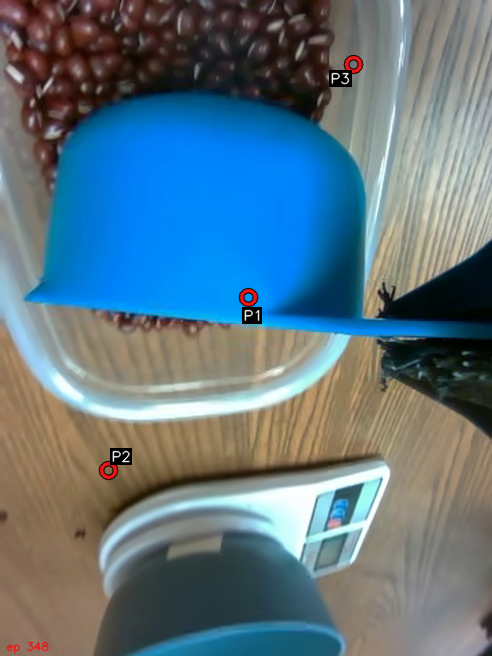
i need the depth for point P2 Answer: That's 11.8 inches.
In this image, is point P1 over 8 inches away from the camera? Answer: No.
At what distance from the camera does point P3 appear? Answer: Roughly 6.7 inches.
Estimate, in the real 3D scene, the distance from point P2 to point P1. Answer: They're about 9.7 inches apart.
